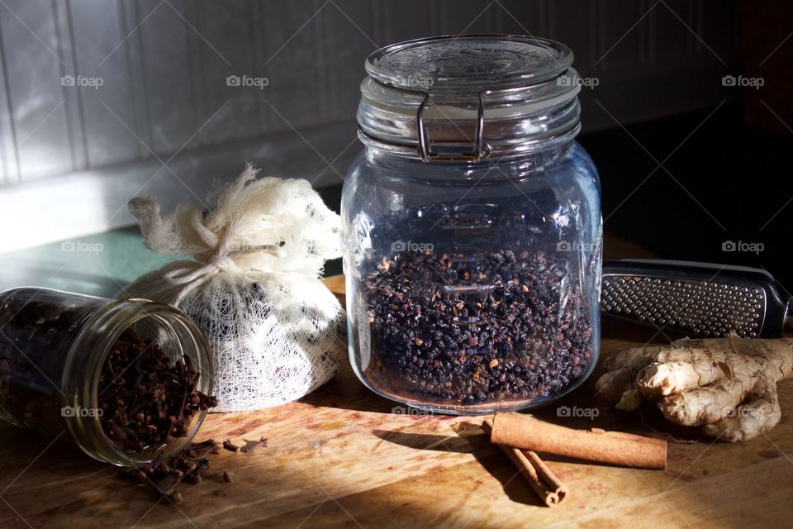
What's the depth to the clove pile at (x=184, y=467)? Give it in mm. 629 millimetres
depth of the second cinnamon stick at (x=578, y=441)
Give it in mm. 625 millimetres
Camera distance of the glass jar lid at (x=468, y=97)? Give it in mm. 631 millimetres
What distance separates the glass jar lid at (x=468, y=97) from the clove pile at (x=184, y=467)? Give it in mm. 196 millimetres
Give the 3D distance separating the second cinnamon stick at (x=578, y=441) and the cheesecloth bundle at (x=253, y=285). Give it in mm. 170 millimetres
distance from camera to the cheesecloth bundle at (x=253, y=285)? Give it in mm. 691 millimetres
